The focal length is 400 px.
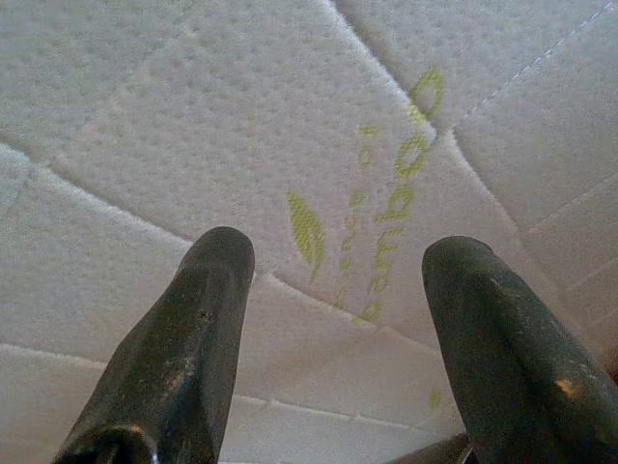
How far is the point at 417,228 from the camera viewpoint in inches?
7.83

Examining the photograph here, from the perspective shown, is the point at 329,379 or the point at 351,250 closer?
the point at 351,250

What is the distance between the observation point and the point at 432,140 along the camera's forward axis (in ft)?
0.540

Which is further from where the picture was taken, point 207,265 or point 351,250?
point 351,250

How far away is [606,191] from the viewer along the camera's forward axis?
217 mm

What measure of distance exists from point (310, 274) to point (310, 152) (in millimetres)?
72

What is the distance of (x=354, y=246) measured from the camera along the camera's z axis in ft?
0.646

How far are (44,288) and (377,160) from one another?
0.153 m

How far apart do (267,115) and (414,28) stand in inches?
2.27

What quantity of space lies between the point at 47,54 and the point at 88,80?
1.1cm

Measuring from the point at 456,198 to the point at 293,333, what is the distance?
0.121 meters

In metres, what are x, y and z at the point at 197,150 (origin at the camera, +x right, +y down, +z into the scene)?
(-0.041, -0.029, 0.142)

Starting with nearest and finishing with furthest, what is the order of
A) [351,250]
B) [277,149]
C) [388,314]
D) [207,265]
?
[207,265], [277,149], [351,250], [388,314]

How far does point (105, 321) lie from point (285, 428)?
0.679ft

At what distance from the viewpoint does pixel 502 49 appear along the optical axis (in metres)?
0.144

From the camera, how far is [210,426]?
6.5 cm

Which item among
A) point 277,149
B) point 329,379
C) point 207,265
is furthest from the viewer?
point 329,379

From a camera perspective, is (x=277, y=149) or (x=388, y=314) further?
(x=388, y=314)

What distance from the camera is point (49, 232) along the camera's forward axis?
0.494 ft

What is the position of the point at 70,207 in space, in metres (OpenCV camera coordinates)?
(-0.089, -0.009, 0.145)

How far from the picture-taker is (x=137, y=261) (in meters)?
0.170

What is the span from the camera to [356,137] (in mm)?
155

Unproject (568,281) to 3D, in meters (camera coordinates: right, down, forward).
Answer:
(0.187, 0.037, 0.280)
